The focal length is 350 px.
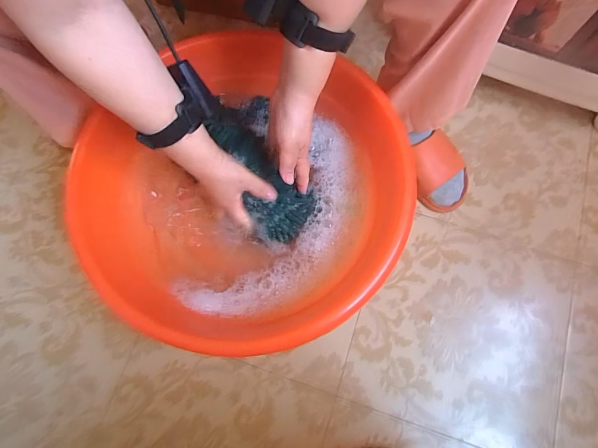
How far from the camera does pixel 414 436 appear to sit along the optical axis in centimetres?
48.4

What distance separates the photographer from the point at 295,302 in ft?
1.540

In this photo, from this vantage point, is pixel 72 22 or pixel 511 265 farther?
pixel 511 265

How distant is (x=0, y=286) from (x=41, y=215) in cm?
12.1

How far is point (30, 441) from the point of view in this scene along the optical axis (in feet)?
1.576

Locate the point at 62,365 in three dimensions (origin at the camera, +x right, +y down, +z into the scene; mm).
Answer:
(-342, 204, 507)

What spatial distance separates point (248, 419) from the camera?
19.28 inches

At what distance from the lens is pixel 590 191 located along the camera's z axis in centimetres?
58.2

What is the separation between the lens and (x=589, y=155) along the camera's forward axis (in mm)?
603

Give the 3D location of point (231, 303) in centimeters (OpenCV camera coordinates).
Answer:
(-9.0, 10.6, 46.5)

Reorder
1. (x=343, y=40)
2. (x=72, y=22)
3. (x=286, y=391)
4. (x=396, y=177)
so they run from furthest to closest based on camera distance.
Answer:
(x=286, y=391)
(x=396, y=177)
(x=343, y=40)
(x=72, y=22)

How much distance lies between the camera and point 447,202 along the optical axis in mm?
547

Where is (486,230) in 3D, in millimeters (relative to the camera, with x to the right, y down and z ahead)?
(298, 11, 557)

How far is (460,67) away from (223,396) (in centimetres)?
52.3

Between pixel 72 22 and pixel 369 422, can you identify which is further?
pixel 369 422

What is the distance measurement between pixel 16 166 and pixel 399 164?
2.007 feet

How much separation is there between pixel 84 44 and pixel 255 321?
1.109ft

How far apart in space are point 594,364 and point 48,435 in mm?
778

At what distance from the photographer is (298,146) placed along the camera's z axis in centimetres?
42.5

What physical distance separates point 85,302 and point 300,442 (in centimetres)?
37.4

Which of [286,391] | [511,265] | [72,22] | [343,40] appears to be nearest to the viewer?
[72,22]

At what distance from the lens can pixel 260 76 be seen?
0.558 meters
